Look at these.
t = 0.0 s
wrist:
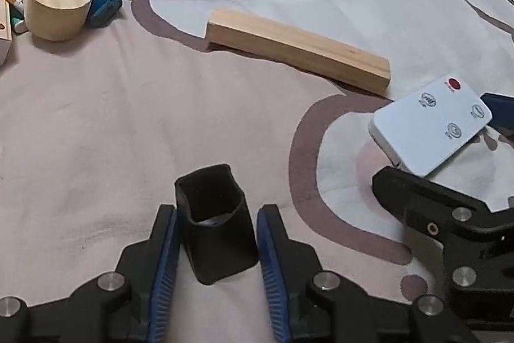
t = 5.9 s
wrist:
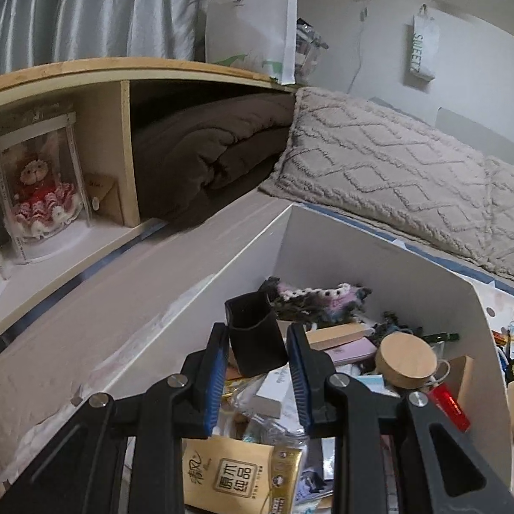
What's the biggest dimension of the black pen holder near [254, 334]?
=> 0.037 meters.
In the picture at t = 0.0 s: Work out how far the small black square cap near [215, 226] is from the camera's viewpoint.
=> 0.103 meters.
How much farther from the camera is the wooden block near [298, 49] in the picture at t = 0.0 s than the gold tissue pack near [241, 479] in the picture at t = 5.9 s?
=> 0.049 meters.
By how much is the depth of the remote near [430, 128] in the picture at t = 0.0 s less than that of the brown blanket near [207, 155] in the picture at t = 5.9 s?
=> 0.250 meters.
